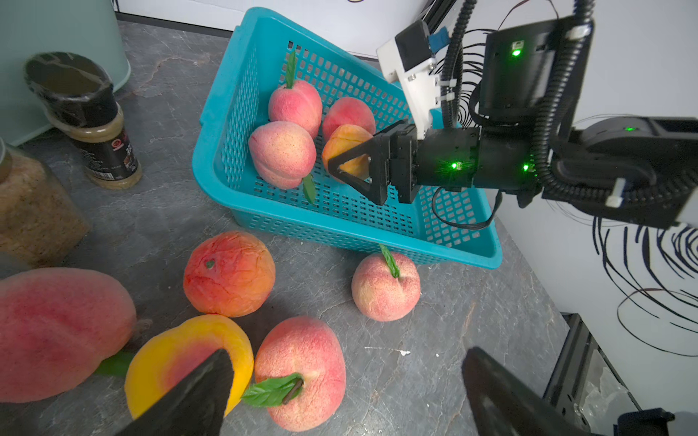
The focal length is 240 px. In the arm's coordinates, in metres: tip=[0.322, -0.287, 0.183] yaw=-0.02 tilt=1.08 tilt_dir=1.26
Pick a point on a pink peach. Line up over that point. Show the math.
Pink peach: pixel (302, 369)
Spot straight below the gripper: (272, 367)
Gap right in the image ≈ 0.022 m
Gap up in the image ≈ -0.001 m
Image right, in the arm's axes = (cos(yaw), sin(yaw)) = (cos(-0.02), sin(-0.02)) = (1.000, -0.020)
Image up, in the arm's axes = (-sin(yaw), cos(yaw)) = (0.020, 1.000)
Move = gap right · image right + gap up · image up = 0.022 · (1.000, -0.020) + (-0.001) · (0.020, 1.000) = (0.022, -0.001) m
Goal = tip + move = (0.322, -0.287) + (0.022, -0.001) = (0.344, -0.288) m
Length of the move = √(0.022² + (-0.001)²) = 0.022 m
Lined up before moving (within 0.02 m)? 0.022 ≥ 0.02, so no
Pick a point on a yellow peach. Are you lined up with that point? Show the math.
Yellow peach: pixel (189, 350)
Spot straight below the gripper: (272, 367)
Gap right in the image ≈ -0.057 m
Gap up in the image ≈ 0.009 m
Image right, in the arm's axes = (cos(yaw), sin(yaw)) = (cos(-0.02), sin(-0.02)) = (1.000, -0.020)
Image up, in the arm's axes = (-sin(yaw), cos(yaw)) = (0.020, 1.000)
Move = gap right · image right + gap up · image up = -0.057 · (1.000, -0.020) + 0.009 · (0.020, 1.000) = (-0.057, 0.010) m
Goal = tip + move = (0.322, -0.287) + (-0.057, 0.010) = (0.265, -0.277) m
Length of the move = √((-0.057)² + 0.010²) = 0.058 m
Lined up (within 0.02 m)? 0.058 ≥ 0.02, so no
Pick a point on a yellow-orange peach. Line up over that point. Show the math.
Yellow-orange peach: pixel (346, 145)
Spot straight below the gripper: (272, 367)
Gap right in the image ≈ 0.045 m
Gap up in the image ≈ 0.211 m
Image right, in the arm's axes = (cos(yaw), sin(yaw)) = (cos(-0.02), sin(-0.02)) = (1.000, -0.020)
Image up, in the arm's axes = (-sin(yaw), cos(yaw)) = (0.020, 1.000)
Move = gap right · image right + gap up · image up = 0.045 · (1.000, -0.020) + 0.211 · (0.020, 1.000) = (0.049, 0.210) m
Goal = tip + move = (0.322, -0.287) + (0.049, 0.210) = (0.371, -0.077) m
Length of the move = √(0.049² + 0.210²) = 0.216 m
Lined up before moving (within 0.02 m)? 0.216 ≥ 0.02, so no
